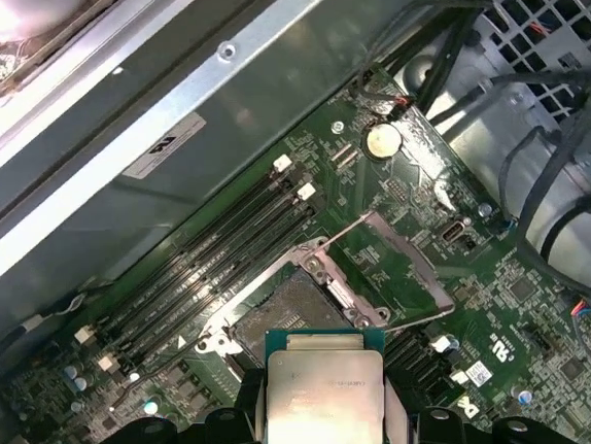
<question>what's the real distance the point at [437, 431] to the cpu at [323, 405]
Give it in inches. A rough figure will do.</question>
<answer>2</answer>
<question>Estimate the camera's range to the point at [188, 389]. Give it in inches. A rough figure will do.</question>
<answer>9</answer>
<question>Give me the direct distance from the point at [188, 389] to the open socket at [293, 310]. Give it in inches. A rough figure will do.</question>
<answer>3</answer>
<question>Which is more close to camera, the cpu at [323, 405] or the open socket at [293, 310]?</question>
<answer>cpu</answer>
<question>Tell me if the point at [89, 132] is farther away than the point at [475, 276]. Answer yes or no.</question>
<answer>No.</answer>
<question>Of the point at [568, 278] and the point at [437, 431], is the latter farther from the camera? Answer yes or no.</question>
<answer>No.</answer>
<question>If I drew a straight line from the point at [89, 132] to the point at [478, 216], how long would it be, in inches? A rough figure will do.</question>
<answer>9</answer>
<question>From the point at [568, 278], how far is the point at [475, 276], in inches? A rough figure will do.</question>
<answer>2</answer>
